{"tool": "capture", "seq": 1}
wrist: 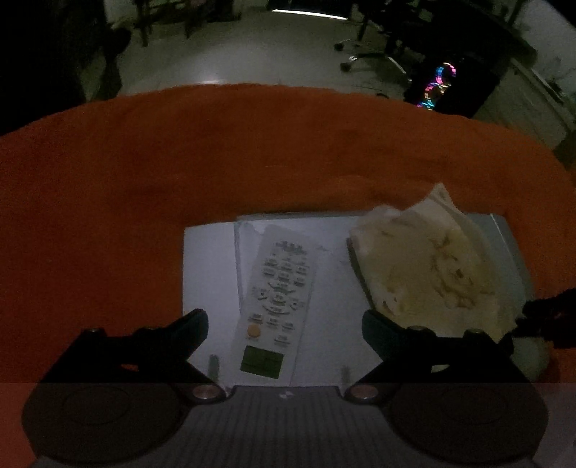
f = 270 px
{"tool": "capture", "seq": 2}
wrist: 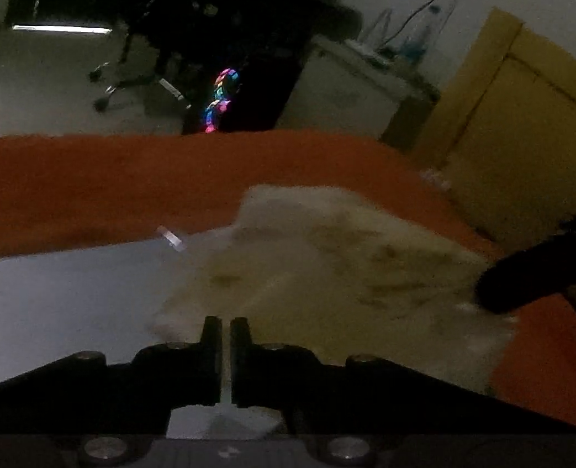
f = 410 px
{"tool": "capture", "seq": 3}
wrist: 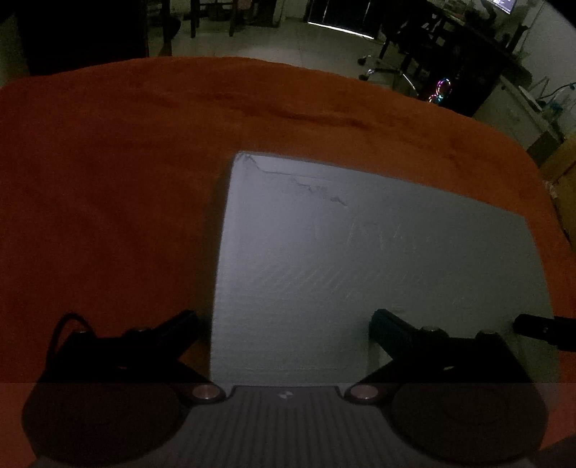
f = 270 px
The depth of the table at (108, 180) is 12.6 inches.
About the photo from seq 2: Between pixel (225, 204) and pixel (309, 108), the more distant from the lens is pixel (309, 108).
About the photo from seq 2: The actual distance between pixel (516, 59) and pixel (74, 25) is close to 108.1 inches.
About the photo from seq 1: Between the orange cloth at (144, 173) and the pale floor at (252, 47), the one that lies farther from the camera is the pale floor.
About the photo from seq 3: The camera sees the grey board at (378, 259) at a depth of 6.2 inches.
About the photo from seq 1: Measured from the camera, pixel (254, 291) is 8.6 inches away.
